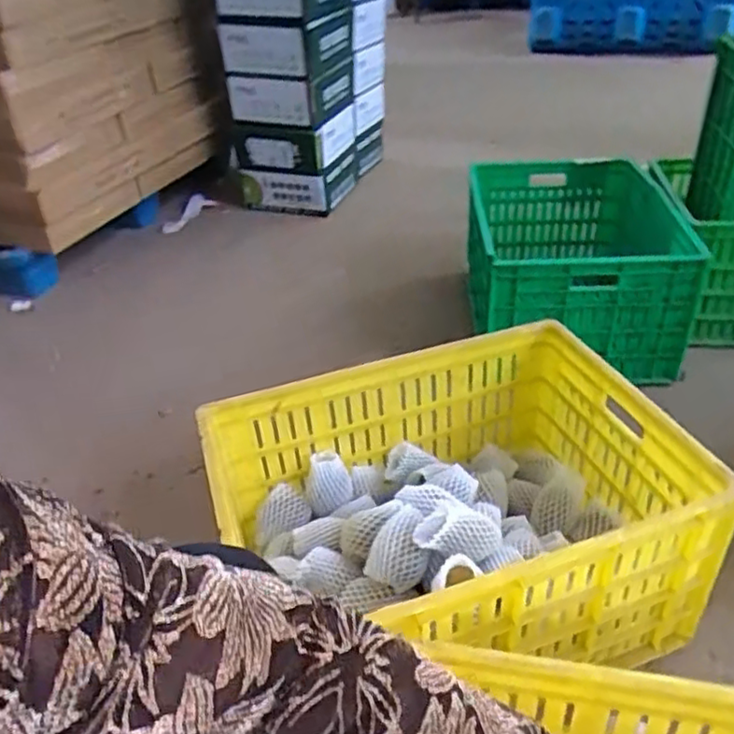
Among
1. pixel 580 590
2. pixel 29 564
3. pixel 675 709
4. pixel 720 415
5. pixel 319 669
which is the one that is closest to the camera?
pixel 29 564

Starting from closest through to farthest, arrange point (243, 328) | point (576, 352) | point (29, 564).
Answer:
point (29, 564)
point (576, 352)
point (243, 328)

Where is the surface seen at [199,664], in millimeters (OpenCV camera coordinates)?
(-62, 110, 242)

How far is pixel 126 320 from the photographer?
1.529 metres

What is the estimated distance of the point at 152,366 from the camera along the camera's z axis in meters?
1.644

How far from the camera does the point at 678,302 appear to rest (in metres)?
1.066

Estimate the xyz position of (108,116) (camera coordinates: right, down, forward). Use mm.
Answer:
(-555, -539, 1399)

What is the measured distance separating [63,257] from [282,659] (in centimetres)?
134.1

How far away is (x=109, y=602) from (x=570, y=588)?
513mm

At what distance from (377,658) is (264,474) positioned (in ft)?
1.900

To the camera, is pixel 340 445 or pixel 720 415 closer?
pixel 340 445

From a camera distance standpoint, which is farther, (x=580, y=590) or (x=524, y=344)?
(x=524, y=344)

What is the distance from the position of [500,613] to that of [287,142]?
4.766ft

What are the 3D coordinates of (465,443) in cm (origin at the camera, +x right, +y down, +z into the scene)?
(14.4, 11.1, 95.0)

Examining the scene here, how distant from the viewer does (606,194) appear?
1441mm

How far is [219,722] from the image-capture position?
0.255 m

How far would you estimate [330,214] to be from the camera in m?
1.837

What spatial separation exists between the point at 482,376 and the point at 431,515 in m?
0.269

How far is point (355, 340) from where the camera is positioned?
1705 mm

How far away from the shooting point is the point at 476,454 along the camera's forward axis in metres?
0.964

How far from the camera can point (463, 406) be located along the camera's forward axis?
0.913 metres

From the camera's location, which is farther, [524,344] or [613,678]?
[524,344]

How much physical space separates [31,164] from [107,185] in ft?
0.711
